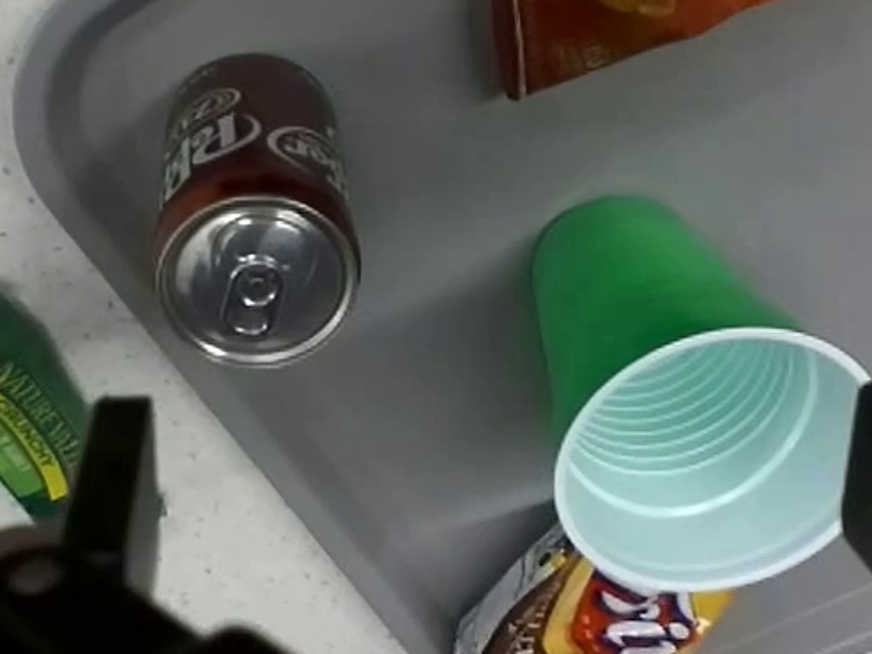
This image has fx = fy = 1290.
- 1 inch of clearance, enough for the Dr Pepper can at pixel (260, 202)? Write 1 for yes and 0 for no.
- 0
- What is the distance between the camera and the small yellow-brown snack bag at pixel (619, 628)?
- 20.6 inches
- Of the green granola bar at pixel (11, 396) and the Dr Pepper can at pixel (260, 202), which has the smaller depth?
- The Dr Pepper can
